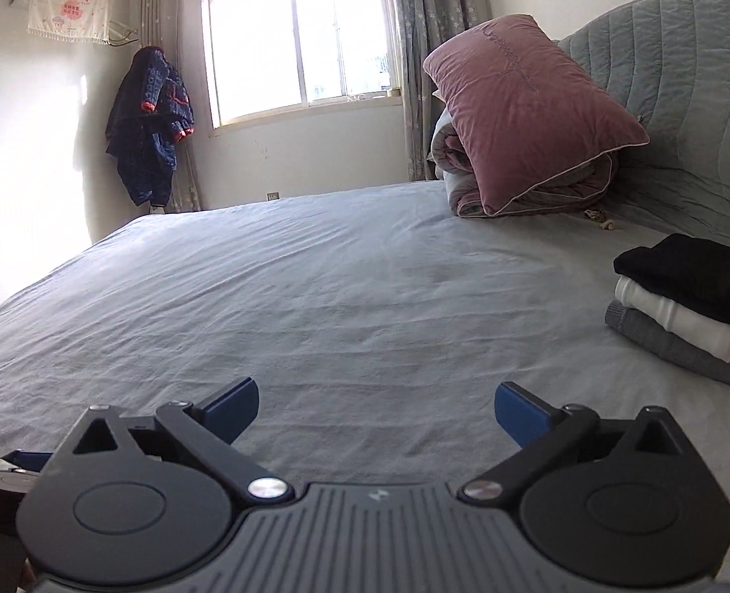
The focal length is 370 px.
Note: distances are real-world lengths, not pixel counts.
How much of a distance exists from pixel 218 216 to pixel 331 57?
1658 millimetres

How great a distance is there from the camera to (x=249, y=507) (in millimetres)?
55

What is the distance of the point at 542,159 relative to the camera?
650mm

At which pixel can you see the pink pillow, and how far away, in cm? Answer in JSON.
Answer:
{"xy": [530, 113], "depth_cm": 63.8}

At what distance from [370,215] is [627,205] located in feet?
2.375

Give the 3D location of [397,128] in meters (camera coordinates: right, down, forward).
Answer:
(0.218, -1.143, 2.317)

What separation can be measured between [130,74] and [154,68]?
22.4 cm

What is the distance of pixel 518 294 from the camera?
0.488 meters

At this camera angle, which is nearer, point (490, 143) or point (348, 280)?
point (348, 280)

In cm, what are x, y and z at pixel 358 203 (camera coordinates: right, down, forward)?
(-2.4, -31.4, 121.6)

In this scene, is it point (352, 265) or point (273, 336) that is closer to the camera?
point (273, 336)

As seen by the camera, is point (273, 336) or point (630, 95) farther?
point (630, 95)

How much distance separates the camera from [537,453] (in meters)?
0.066

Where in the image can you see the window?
[299, 45]

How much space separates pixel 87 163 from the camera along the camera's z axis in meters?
1.786

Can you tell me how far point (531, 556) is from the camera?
3.9 centimetres

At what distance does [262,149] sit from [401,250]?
6.993ft

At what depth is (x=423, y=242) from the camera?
0.734 metres

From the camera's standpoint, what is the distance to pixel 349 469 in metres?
0.264
